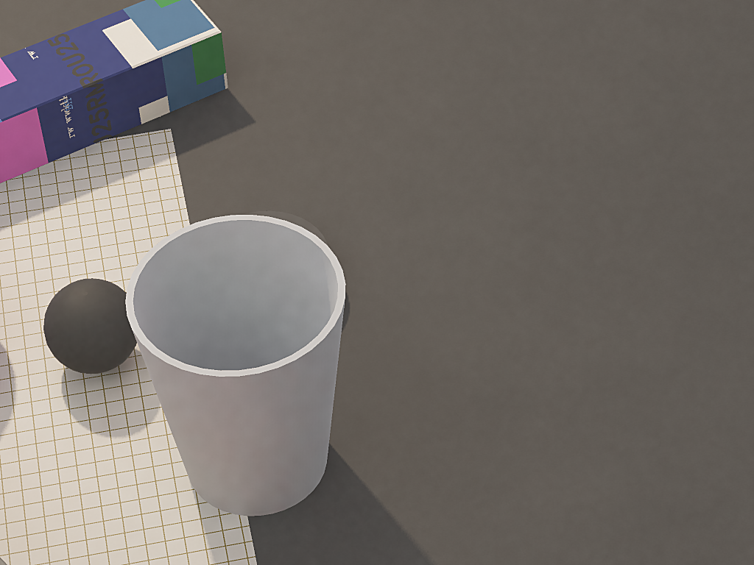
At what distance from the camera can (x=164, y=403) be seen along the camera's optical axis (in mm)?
827

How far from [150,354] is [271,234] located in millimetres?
80

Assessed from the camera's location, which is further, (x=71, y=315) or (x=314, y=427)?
(x=71, y=315)

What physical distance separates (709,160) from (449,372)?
0.612 ft

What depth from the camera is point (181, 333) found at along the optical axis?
861 millimetres

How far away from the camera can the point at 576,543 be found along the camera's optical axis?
0.85 meters

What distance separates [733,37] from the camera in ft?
3.51

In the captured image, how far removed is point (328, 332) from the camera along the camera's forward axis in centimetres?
79.6

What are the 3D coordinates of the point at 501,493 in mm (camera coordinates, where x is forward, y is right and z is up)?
(873, 53, -90)

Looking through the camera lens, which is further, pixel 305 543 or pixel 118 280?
pixel 118 280

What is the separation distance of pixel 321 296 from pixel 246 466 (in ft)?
0.25

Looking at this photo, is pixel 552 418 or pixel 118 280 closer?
pixel 552 418

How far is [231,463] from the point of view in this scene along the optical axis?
83.6 cm

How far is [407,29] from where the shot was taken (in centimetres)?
108.4

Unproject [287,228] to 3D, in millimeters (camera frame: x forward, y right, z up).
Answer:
(836, -36, 22)

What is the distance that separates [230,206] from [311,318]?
0.513 ft

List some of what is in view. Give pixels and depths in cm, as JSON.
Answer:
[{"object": "ball", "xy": [89, 327], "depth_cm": 89.6}]

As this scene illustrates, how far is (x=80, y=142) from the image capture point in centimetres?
102.4
